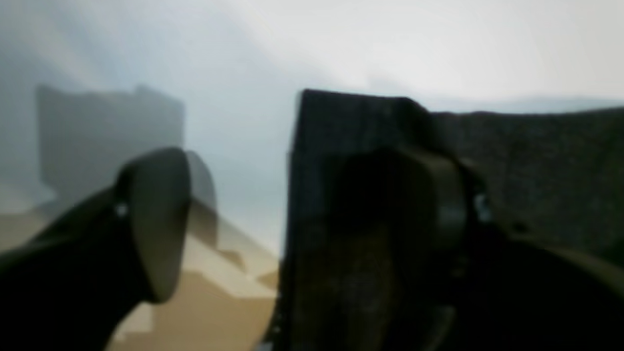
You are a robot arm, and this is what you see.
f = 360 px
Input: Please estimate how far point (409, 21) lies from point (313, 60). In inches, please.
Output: It's about 1.1 inches.
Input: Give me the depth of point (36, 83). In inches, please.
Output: About 4.1 inches.
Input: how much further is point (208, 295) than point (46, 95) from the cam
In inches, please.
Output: It's 0.8 inches deeper.
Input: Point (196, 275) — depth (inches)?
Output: Close to 4.8 inches.
